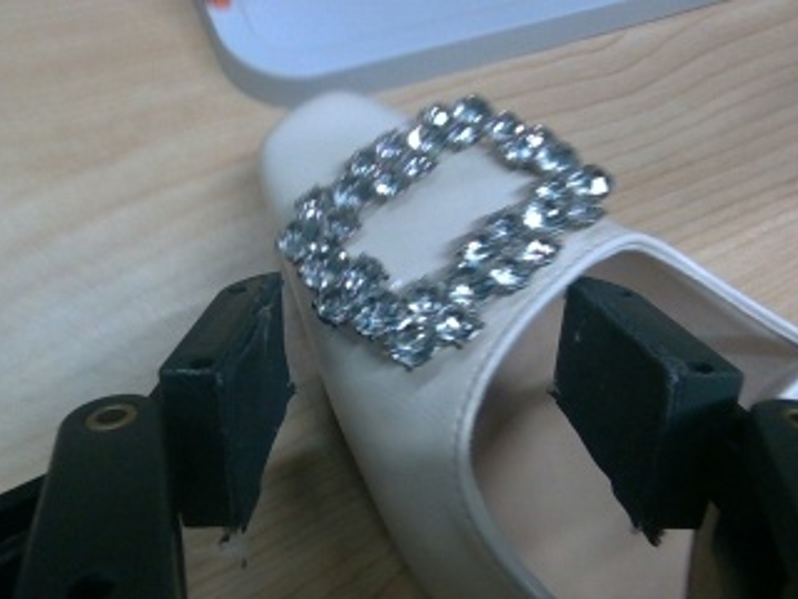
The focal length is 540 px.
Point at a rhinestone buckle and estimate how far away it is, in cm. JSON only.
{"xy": [415, 318], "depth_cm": 9.4}
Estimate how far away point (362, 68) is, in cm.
15.4
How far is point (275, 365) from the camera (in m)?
0.091
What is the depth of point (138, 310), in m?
0.127
